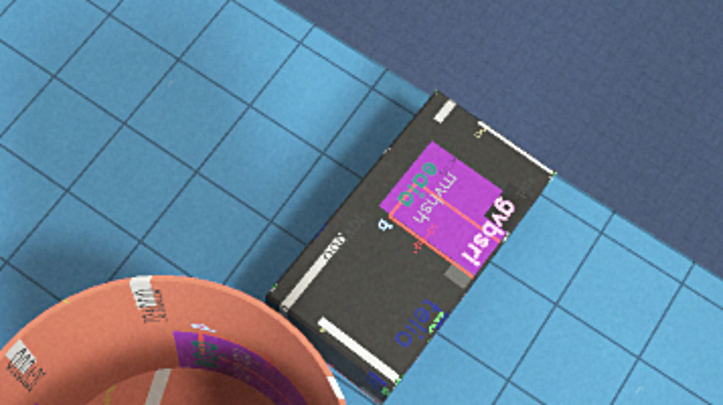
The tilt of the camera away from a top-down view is 22 degrees.
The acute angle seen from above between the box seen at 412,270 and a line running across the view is 53 degrees.
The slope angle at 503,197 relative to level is 0 degrees.
